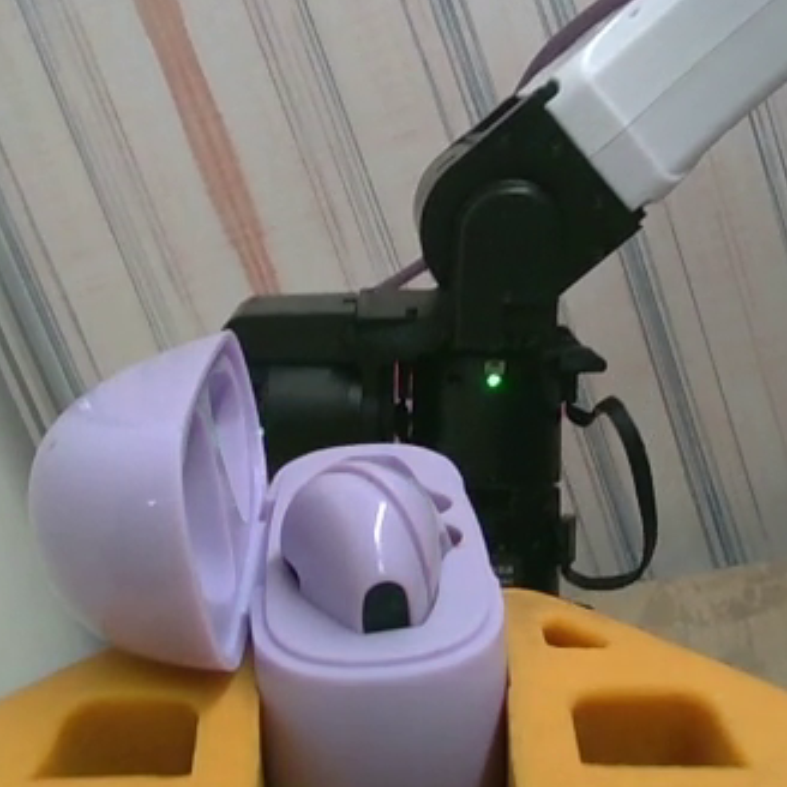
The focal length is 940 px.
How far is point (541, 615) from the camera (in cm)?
8.0
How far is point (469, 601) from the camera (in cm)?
7.2
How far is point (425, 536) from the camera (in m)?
0.074
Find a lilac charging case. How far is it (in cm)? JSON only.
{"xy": [157, 512], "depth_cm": 6.6}
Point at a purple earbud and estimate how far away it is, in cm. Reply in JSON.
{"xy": [365, 536], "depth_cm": 7.1}
